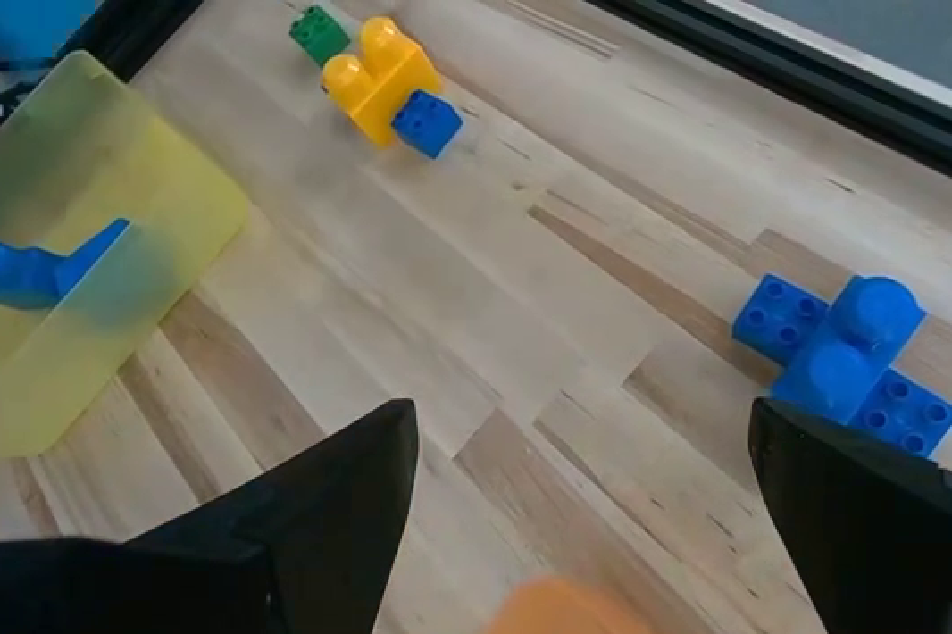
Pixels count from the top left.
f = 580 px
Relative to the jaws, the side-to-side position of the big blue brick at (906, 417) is 0.146 m right.
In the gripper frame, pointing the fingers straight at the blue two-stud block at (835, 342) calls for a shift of 0.109 m right and 0.032 m down.
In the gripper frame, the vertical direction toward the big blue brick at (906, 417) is down.
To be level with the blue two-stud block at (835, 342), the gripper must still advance 0.117 m.
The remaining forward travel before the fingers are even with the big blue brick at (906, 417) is 0.118 m.
